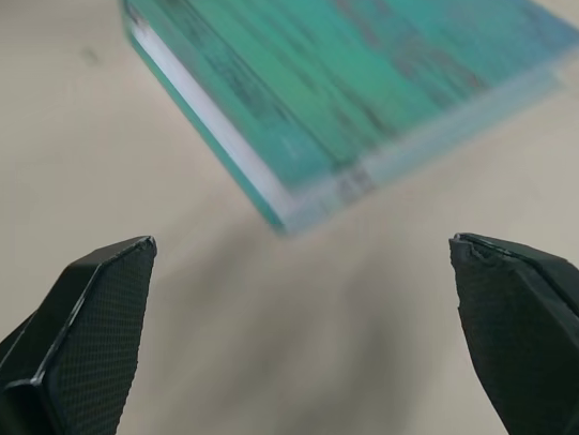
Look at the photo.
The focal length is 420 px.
- How much farther off is pixel <386, 15> than pixel <273, 126>? Report lengths in millimetres. Tell me briefly.
- Approximately 72 mm.
- Farther one, pixel <408, 153> or pixel <467, 26>? Answer in a sentence.
- It's pixel <467, 26>.
- How far is pixel <539, 53> from where the picture was taken? Report lengths in millimetres. Tell me briefly.
- 264 mm from the camera.
